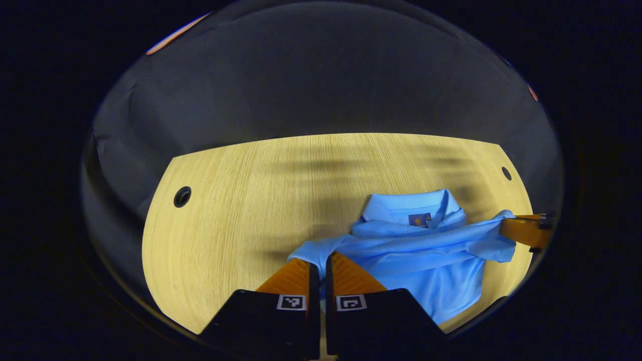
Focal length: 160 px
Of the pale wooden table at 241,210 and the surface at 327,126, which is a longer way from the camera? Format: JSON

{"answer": "surface at 327,126"}

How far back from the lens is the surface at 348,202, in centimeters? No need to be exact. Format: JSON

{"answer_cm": 25}

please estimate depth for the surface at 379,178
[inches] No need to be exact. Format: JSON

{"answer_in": 11}

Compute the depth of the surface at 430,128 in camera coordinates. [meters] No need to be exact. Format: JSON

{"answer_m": 0.31}

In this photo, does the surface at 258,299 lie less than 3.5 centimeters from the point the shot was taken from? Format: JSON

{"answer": false}

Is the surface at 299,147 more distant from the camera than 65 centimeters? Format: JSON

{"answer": false}

